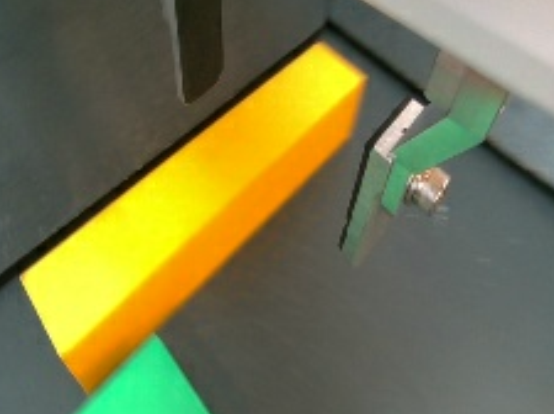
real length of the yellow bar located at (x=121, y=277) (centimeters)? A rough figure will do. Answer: 20 centimetres
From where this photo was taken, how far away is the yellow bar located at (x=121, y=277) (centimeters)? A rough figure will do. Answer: 17 centimetres
